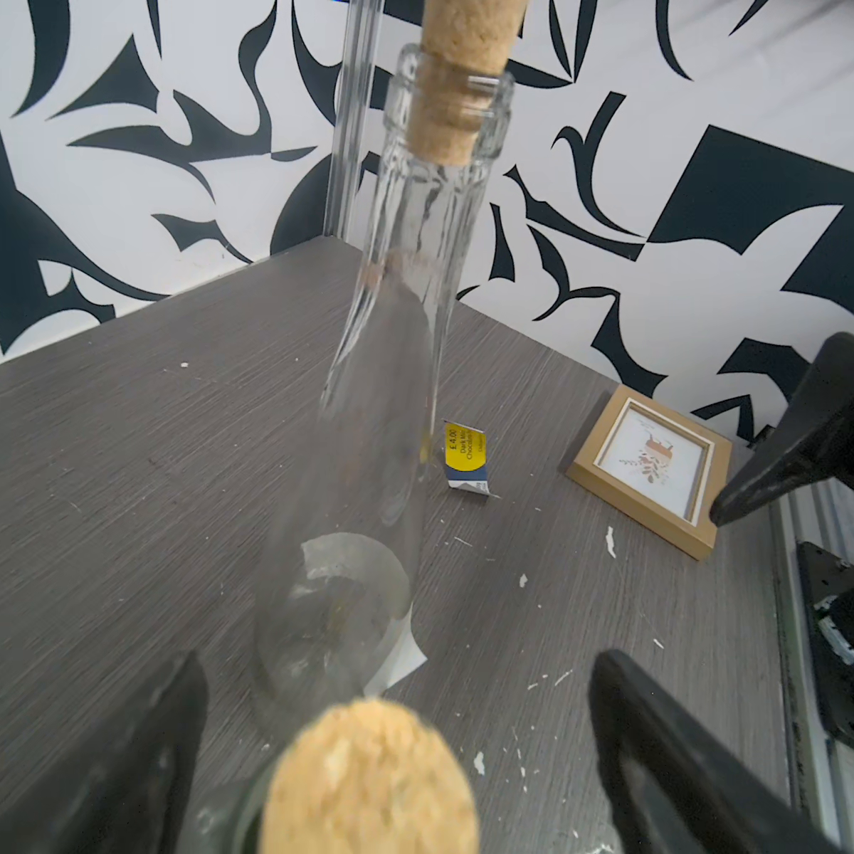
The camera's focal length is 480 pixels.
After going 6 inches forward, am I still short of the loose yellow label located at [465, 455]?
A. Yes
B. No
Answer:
A
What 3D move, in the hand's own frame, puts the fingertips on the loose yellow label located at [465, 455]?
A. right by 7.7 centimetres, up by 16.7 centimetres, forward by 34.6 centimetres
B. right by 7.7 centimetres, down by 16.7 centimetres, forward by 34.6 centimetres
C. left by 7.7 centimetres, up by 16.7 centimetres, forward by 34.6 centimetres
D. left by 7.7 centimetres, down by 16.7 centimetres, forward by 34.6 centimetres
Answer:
B
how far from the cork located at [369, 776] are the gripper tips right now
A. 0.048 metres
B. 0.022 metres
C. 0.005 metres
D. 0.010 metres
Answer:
A
